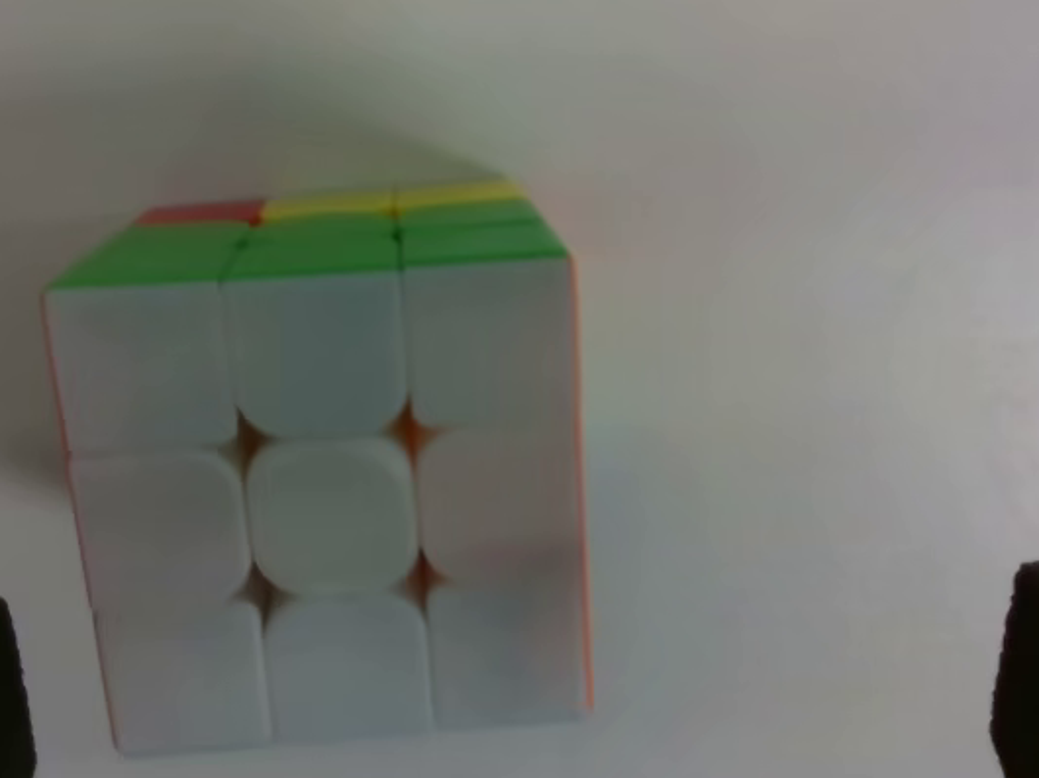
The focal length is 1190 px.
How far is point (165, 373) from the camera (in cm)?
12.5
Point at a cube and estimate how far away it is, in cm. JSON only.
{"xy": [324, 508], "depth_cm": 13.0}
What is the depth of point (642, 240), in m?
0.180
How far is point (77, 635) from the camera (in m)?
0.192
